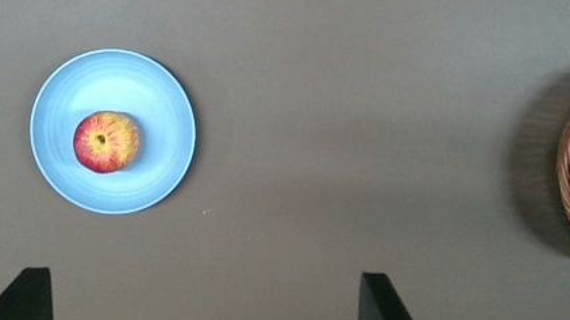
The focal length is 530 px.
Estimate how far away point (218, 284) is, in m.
0.667
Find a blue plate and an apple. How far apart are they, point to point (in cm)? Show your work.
Blue plate: at (165, 107), depth ≈ 64.3 cm
Apple: at (108, 142), depth ≈ 59.2 cm
Offset in the image plane ≈ 6.9 cm
Depth offset = 64.3 - 59.2 = 5.1 cm
Straight-line distance = √(offset in the image plane² + depth offset²) = √(6.9² + 5.1²) = 8.6 cm
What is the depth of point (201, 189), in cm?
65.8
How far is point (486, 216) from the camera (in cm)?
65.5
